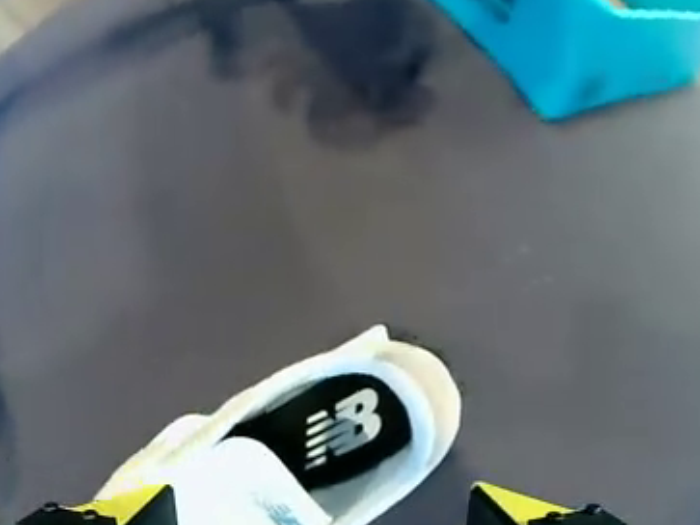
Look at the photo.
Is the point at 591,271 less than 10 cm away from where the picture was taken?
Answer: No
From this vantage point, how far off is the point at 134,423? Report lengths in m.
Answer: 0.263 m
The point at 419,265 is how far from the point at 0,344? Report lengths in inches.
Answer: 15.7 in
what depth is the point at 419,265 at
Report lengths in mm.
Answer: 289 mm
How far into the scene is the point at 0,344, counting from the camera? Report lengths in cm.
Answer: 28.7 cm
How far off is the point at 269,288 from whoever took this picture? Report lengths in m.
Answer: 0.289 m
